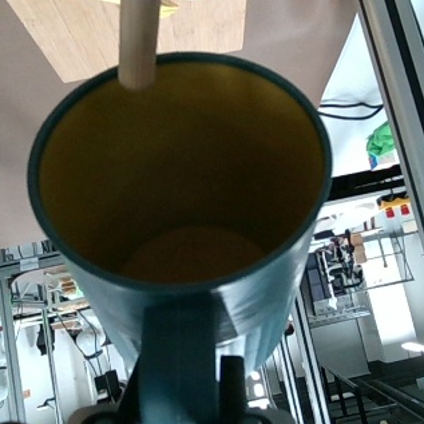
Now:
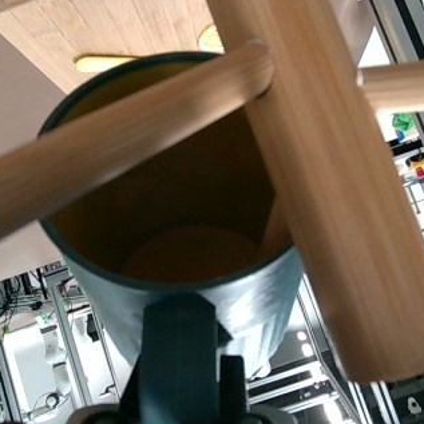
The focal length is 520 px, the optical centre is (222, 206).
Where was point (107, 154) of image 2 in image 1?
moved
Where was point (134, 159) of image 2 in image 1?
moved
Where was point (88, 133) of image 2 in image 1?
moved
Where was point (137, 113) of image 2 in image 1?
moved
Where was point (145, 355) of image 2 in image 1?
on the gripper
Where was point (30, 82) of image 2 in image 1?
out of view
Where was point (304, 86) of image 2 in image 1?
out of view
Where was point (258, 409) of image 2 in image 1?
on the gripper
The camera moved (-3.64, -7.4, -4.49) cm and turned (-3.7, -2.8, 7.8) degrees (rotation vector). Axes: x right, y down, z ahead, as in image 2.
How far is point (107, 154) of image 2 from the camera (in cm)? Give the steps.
In image 1: it moved, so can't triangulate
Depth by eye ≈ 7.5 cm
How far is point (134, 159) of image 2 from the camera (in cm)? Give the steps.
In image 1: it moved, so can't triangulate
Depth by eye ≈ 8.0 cm
